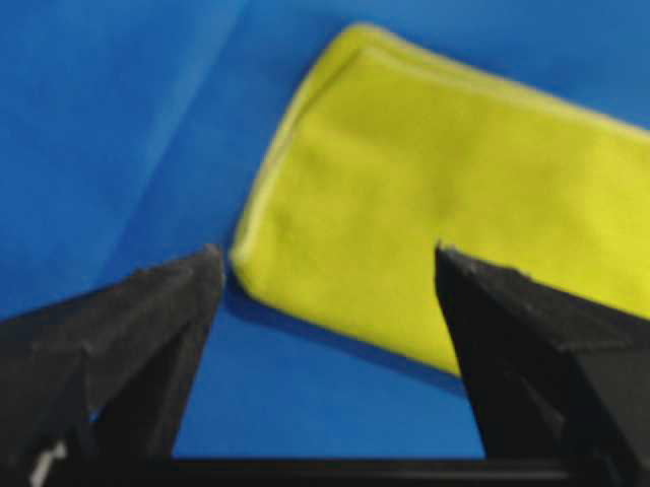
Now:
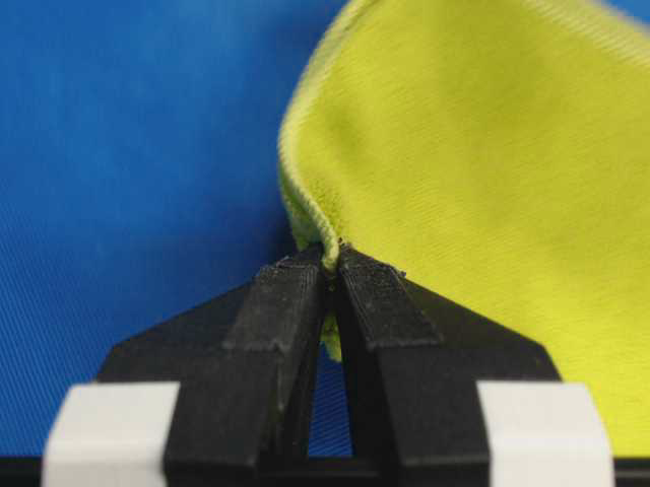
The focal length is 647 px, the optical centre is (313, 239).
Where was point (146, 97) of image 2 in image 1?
[33, 80]
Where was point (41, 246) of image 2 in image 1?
out of view
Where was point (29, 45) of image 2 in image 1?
out of view
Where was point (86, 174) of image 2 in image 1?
out of view
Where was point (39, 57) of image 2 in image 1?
out of view
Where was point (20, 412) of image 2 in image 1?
out of view
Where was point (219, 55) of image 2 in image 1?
[96, 51]
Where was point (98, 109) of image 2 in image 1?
out of view
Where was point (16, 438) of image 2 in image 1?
out of view
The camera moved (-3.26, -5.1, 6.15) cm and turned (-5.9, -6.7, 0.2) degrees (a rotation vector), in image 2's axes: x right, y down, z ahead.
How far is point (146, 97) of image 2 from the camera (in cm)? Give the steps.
In image 1: (33, 80)
Lens distortion: small
With the camera's turn undone = (33, 80) rotated by (5.9, 6.7, -0.2) degrees = (111, 17)
Shift in y = 17 − 97 = -80 px
Pixels from centre = 17 − 239 = -222 px
Depth = (focal length × move down − pixels from centre × move ahead) / shift = (647 × (-5.1) − (-222) × 6.15) / (-80) = (-3299.7 − (-1365.3)) / (-80) = -1934.4 / (-80) = 24.2 cm
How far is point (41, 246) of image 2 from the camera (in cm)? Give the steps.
In image 1: out of view, so can't triangulate
Depth by eye ≈ 21.5 cm
